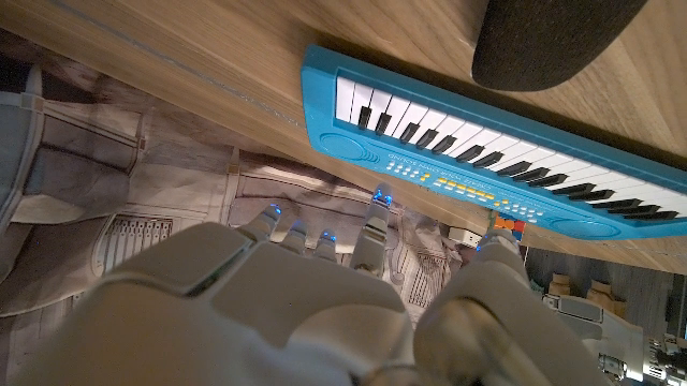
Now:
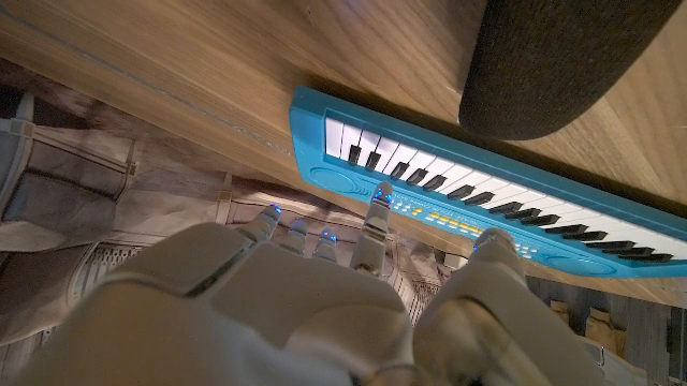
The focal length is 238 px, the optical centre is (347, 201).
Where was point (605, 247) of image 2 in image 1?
[611, 206]
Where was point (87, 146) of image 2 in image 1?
[96, 120]
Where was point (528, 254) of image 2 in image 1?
[534, 218]
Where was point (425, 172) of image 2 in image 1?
[435, 132]
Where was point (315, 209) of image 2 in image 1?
[321, 183]
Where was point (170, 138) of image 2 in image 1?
[176, 112]
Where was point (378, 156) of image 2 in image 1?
[388, 117]
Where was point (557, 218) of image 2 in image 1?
[565, 177]
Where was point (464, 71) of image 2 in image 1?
[479, 18]
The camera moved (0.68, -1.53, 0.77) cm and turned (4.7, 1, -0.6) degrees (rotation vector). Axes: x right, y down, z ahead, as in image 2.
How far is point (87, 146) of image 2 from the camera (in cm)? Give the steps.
Match in image 1: (96, 120)
Lens distortion: small
Without the rotation = (96, 120) rotated by (-4.7, -1, 0.6) degrees = (94, 137)
Shift in y = 137 - 146 = -9 px, too small to triangulate
Depth ≈ 48.4 cm
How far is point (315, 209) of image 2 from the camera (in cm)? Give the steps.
Match in image 1: (321, 183)
Lens distortion: small
Without the rotation = (321, 183) rotated by (-4.7, -1, 0.6) degrees = (317, 202)
Shift in y = 202 - 209 = -7 px, too small to triangulate
Depth ≈ 71.9 cm
